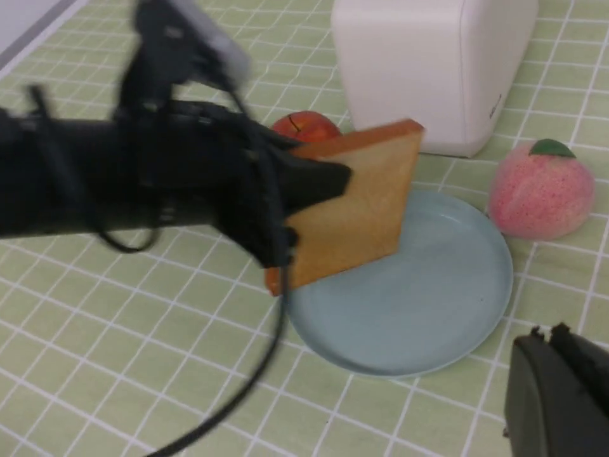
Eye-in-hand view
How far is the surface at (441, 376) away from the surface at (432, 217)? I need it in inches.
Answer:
6
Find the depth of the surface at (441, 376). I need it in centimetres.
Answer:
42
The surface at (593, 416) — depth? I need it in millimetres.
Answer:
83
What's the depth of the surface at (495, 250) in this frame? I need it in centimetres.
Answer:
47
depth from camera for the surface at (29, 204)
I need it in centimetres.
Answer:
28
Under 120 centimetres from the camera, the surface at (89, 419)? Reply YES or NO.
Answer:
YES
